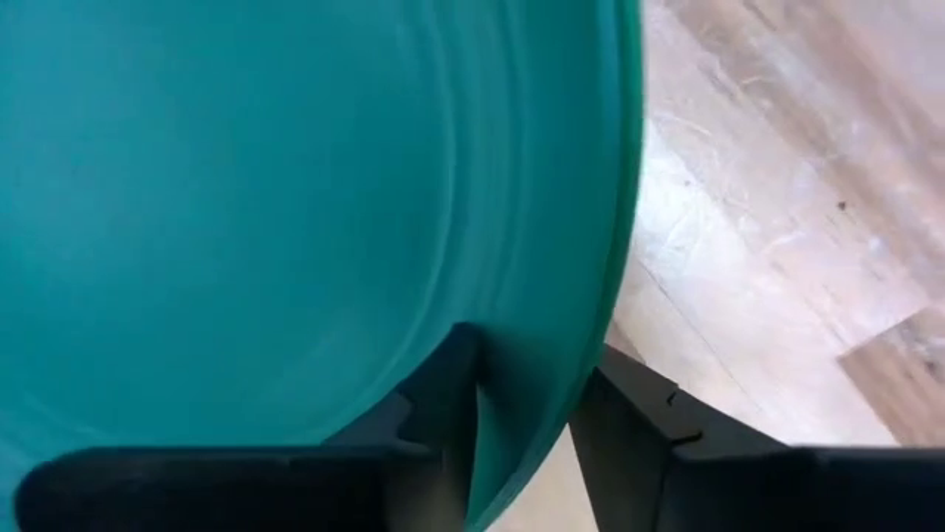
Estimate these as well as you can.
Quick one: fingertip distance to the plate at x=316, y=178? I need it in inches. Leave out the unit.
2.8
